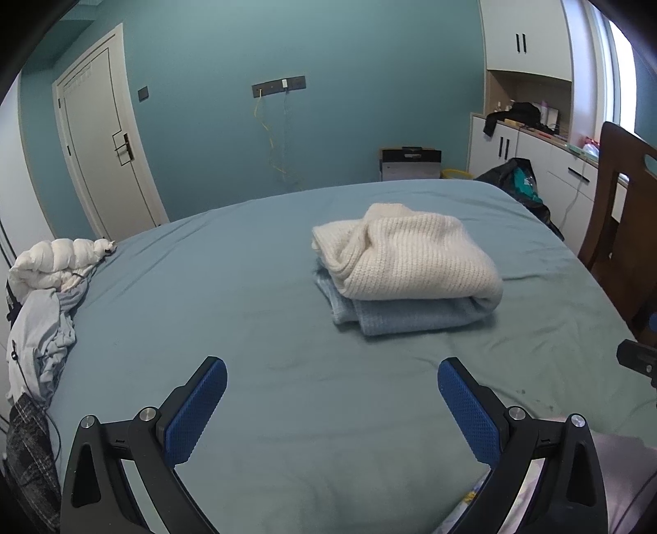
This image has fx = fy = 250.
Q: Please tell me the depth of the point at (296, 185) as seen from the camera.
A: 1691mm, roughly.
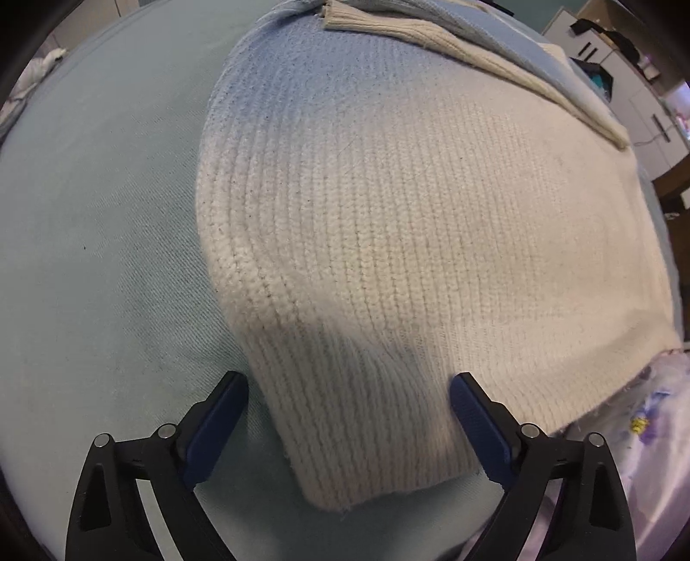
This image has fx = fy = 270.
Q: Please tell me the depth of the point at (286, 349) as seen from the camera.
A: 88mm, roughly.
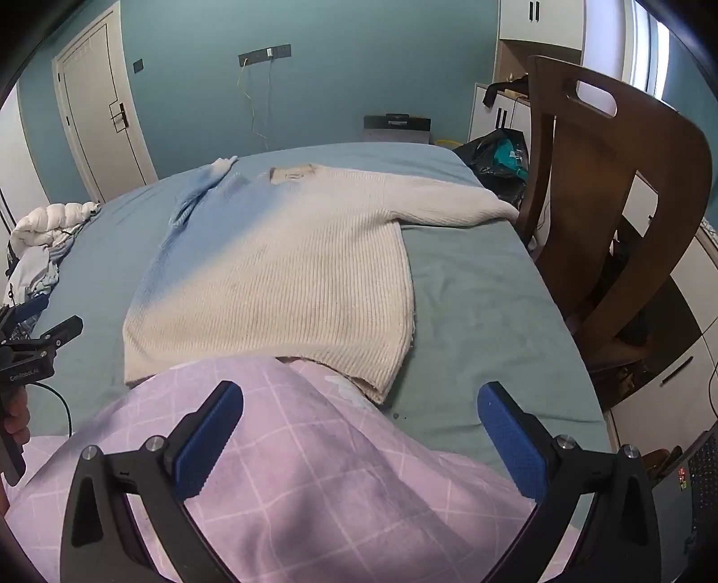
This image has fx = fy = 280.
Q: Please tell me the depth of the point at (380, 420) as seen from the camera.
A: 230mm, roughly.
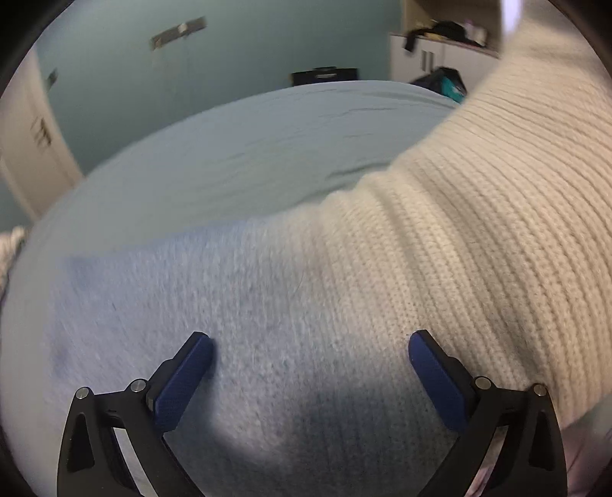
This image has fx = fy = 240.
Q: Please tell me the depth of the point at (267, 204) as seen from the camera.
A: 238mm, roughly.
